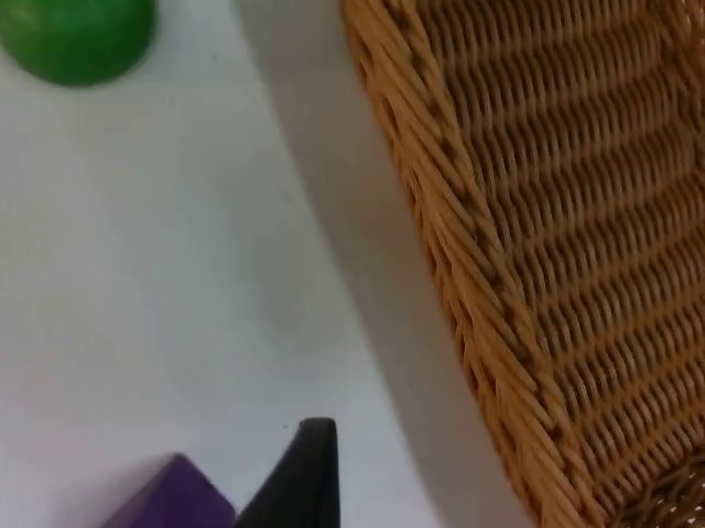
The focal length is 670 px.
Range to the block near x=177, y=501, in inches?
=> 7.8 inches
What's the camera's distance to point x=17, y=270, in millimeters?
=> 195 millimeters
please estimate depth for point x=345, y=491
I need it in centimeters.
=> 22.9 centimeters
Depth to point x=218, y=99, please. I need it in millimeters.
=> 223 millimeters
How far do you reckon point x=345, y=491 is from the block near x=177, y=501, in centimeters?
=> 5.8 centimeters
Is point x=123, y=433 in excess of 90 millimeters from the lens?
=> yes
